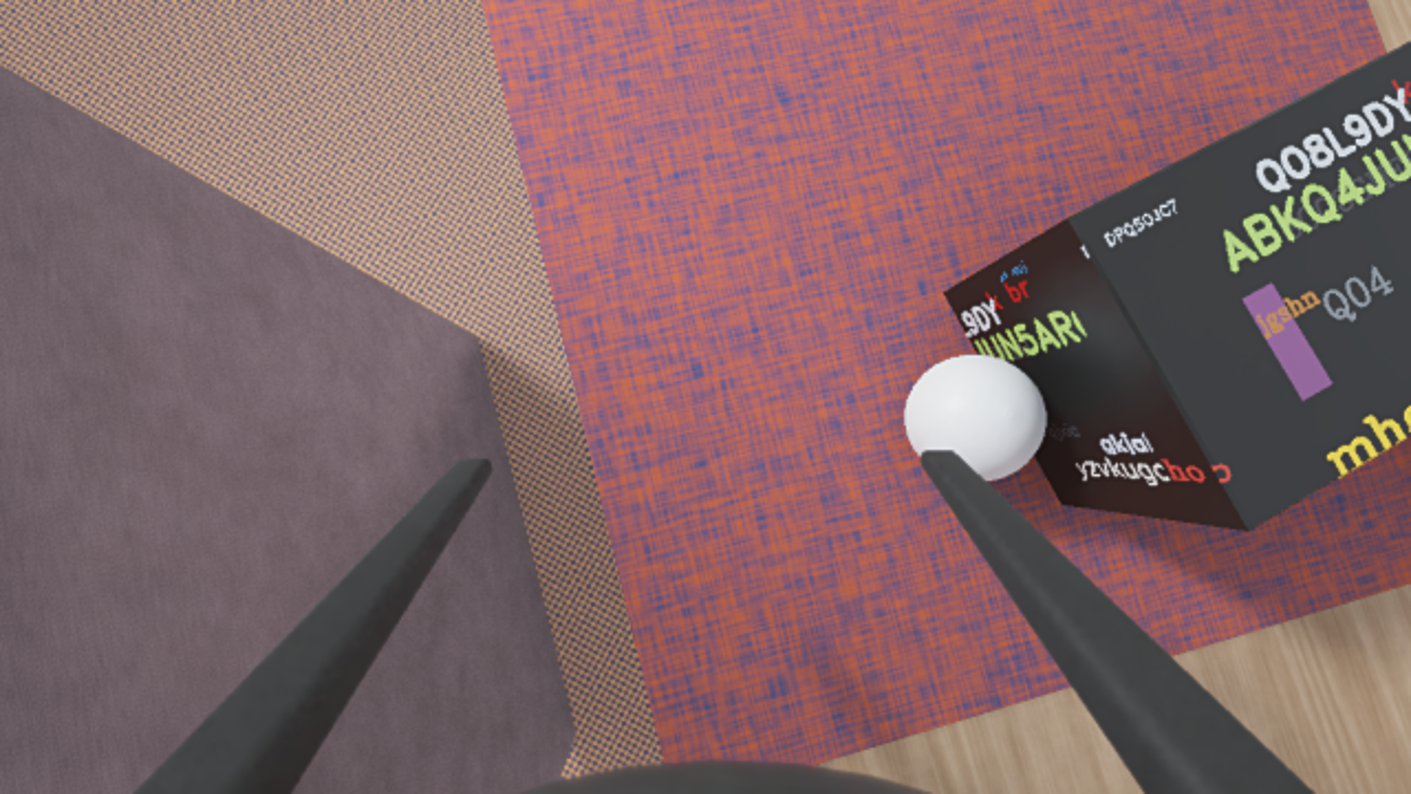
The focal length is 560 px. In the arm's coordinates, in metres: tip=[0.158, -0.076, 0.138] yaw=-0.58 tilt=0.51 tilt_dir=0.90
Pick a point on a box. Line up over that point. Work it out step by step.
Box: pixel (1224, 314)
Going straight down, the gripper lands at: (695, 457)
Offset right in the image ≈ 0.126 m
Offset up in the image ≈ 0.032 m
Image right, in the arm's axes = (cos(yaw), sin(yaw)) = (cos(-0.58), sin(-0.58)) = (0.836, -0.548)
Image up, in the arm's axes = (-sin(yaw), cos(yaw)) = (0.548, 0.836)
Move = offset right × image right + offset up × image up = 0.126 × (0.836, -0.548) + 0.032 × (0.548, 0.836) = (0.123, -0.042) m
Goal = tip + move = (0.158, -0.076) + (0.123, -0.042) = (0.281, -0.118) m
Length of the move = √(0.123² + (-0.042)²) = 0.130 m
Lined up to begin with (within 0.02 m)? 0.130 ≥ 0.02, so no
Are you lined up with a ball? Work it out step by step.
Ball: pixel (977, 413)
Going straight down, the gripper lands at: (695, 457)
Offset right in the image ≈ 0.079 m
Offset up in the image ≈ 0.011 m
Image right, in the arm's axes = (cos(yaw), sin(yaw)) = (cos(-0.58), sin(-0.58)) = (0.836, -0.548)
Image up, in the arm's axes = (-sin(yaw), cos(yaw)) = (0.548, 0.836)
Move = offset right × image right + offset up × image up = 0.079 × (0.836, -0.548) + 0.011 × (0.548, 0.836) = (0.072, -0.034) m
Goal = tip + move = (0.158, -0.076) + (0.072, -0.034) = (0.230, -0.110) m
Length of the move = √(0.072² + (-0.034)²) = 0.080 m
Lined up (within 0.02 m)? 0.080 ≥ 0.02, so no
